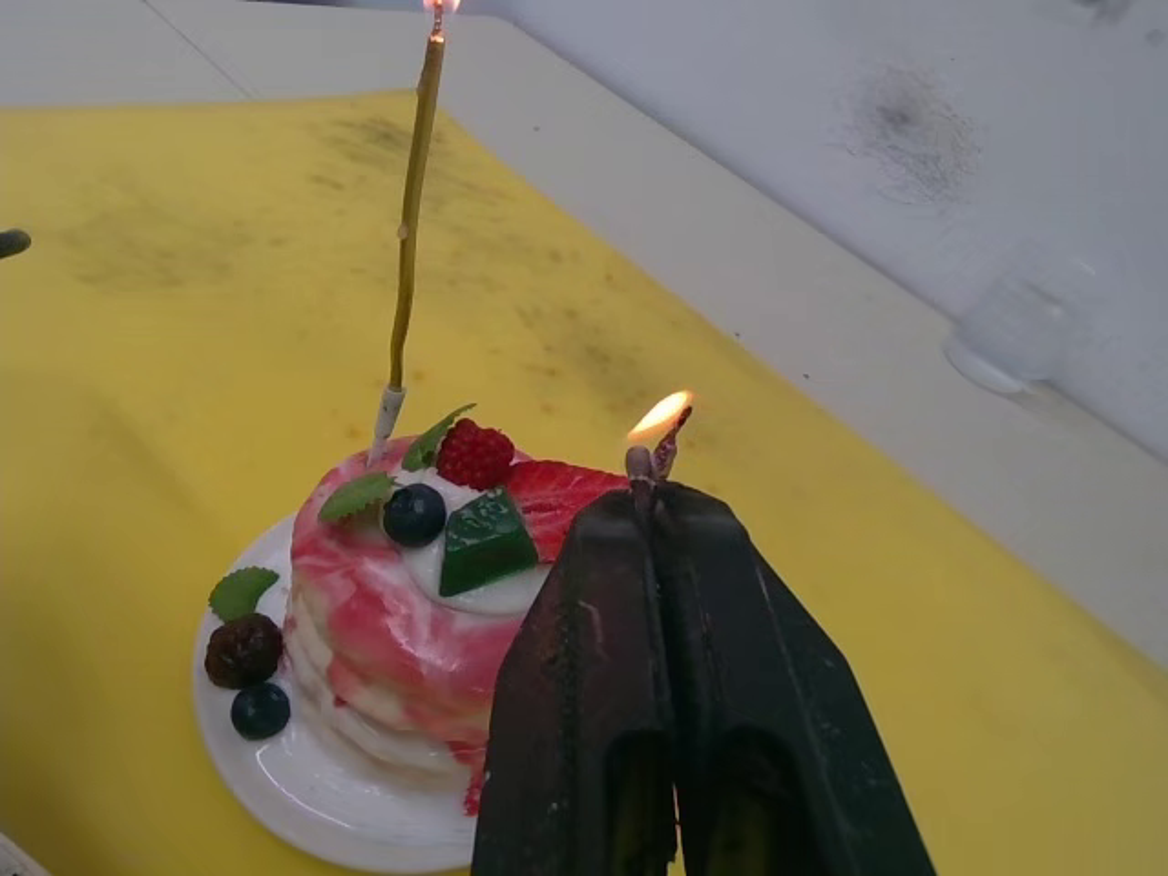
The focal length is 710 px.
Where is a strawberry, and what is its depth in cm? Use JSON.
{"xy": [477, 455], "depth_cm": 17.4}
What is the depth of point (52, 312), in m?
0.276
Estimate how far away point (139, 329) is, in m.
0.284
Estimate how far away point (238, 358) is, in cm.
28.9
